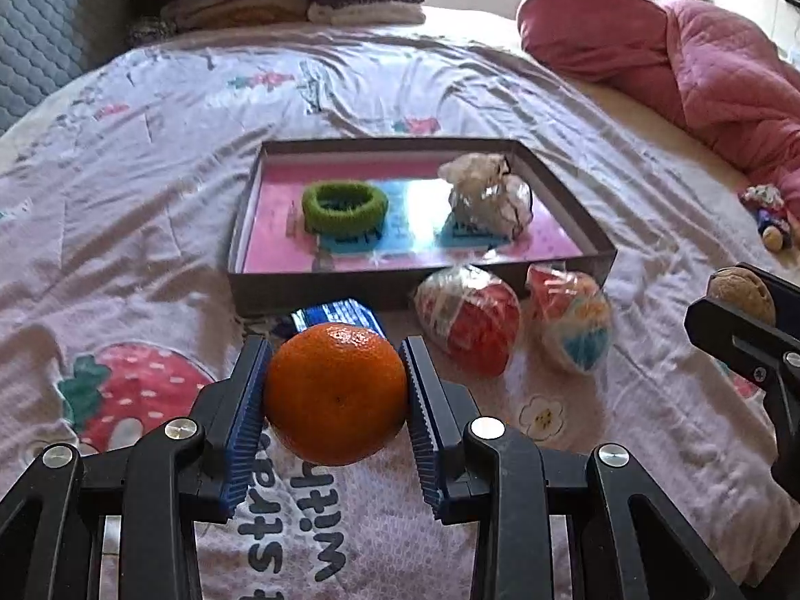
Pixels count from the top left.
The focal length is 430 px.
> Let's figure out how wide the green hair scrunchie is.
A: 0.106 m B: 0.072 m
B
